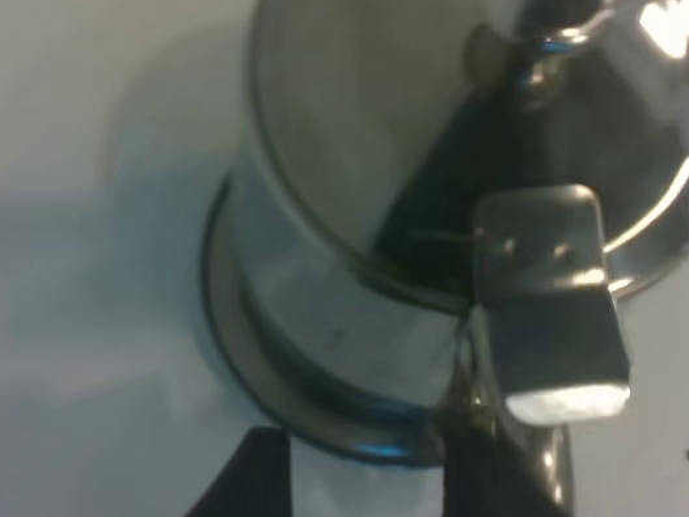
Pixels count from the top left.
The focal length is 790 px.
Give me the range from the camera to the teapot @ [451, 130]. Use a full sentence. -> Relative to the camera, the teapot @ [451, 130] sits at a depth of 11.3 centimeters.
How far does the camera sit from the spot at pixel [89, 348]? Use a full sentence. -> The spot at pixel [89, 348] lies at roughly 18.8 centimeters from the camera.
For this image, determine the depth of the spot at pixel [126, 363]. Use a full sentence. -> The spot at pixel [126, 363] appears at a camera distance of 18.7 centimeters.
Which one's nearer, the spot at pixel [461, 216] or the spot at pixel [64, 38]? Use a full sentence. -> Comparing the spot at pixel [461, 216] and the spot at pixel [64, 38], the smaller distance from the camera belongs to the spot at pixel [461, 216].
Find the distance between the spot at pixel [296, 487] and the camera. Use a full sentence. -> The distance between the lens and the spot at pixel [296, 487] is 18.2 centimeters.
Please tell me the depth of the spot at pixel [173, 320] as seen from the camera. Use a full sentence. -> The camera is separated from the spot at pixel [173, 320] by 19.2 centimeters.
